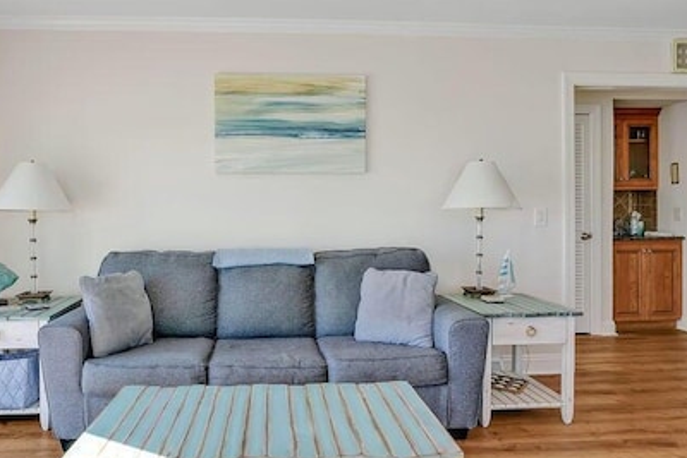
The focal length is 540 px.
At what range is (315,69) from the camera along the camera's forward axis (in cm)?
337

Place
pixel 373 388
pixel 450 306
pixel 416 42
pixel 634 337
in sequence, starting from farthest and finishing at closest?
pixel 634 337, pixel 416 42, pixel 450 306, pixel 373 388

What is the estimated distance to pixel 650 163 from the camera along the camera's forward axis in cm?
554

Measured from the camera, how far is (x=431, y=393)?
262 cm

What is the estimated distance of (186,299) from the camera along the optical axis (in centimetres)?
290

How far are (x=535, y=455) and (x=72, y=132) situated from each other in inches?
119

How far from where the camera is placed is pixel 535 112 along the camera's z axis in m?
3.63

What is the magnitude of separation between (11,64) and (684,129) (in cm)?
555

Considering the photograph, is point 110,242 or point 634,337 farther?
point 634,337

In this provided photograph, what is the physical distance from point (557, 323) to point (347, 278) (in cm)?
109

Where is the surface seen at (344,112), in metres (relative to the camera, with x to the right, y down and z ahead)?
(-0.01, -0.73, 3.38)

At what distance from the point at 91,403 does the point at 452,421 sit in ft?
5.47

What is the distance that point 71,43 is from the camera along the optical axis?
3138 millimetres

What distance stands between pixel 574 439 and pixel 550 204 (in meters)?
1.52

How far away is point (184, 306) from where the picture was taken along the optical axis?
114 inches

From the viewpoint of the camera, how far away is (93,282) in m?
2.52

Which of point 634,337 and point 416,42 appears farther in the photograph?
point 634,337

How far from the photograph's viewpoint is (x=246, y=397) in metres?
1.91

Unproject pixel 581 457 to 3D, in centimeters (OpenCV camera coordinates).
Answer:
(104, 101, 255)

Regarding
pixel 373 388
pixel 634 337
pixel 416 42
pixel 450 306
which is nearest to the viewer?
pixel 373 388

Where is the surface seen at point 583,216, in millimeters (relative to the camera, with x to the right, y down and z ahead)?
(2068, -110, 4992)

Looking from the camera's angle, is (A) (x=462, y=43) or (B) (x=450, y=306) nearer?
(B) (x=450, y=306)

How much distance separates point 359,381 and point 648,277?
3.82 meters
